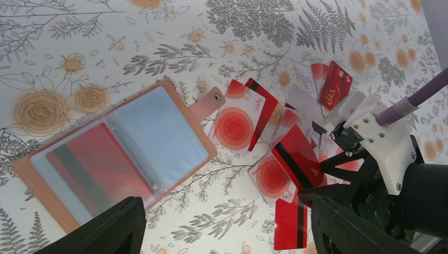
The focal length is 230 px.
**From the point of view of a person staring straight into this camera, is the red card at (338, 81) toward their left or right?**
left

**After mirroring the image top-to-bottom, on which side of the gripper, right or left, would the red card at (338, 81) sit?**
right

